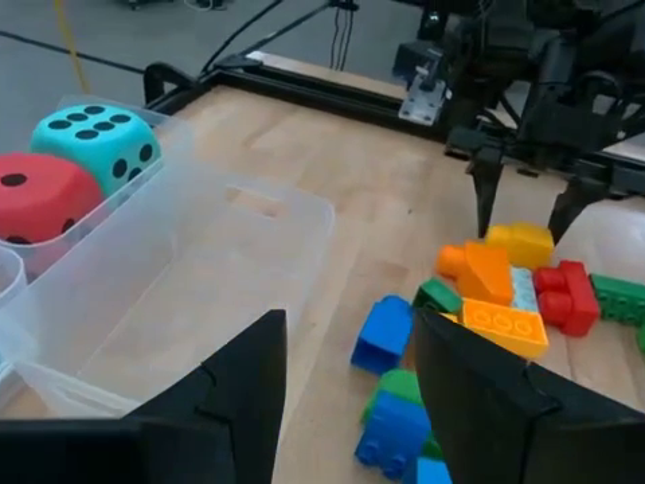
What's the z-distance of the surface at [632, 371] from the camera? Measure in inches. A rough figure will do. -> 14 inches
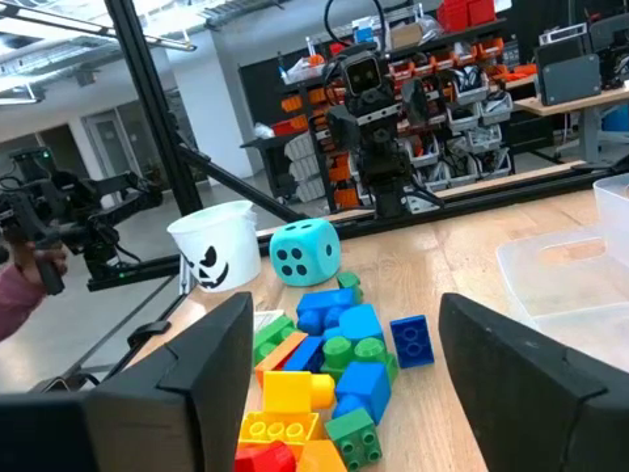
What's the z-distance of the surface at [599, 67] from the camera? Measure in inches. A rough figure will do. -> 85 inches
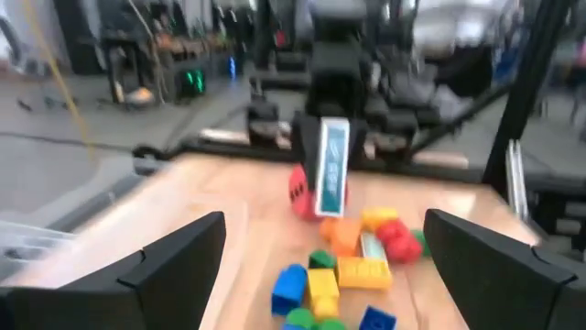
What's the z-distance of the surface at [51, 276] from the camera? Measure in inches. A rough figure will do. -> 14 inches
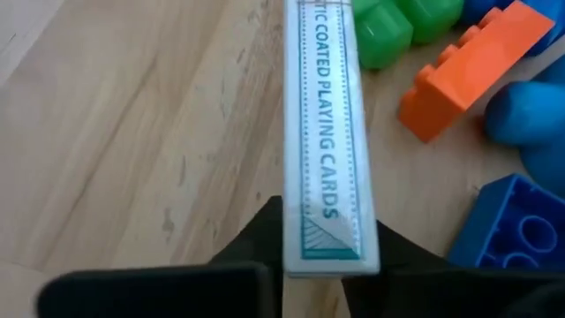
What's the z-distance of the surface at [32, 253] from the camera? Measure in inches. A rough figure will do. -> 4 inches
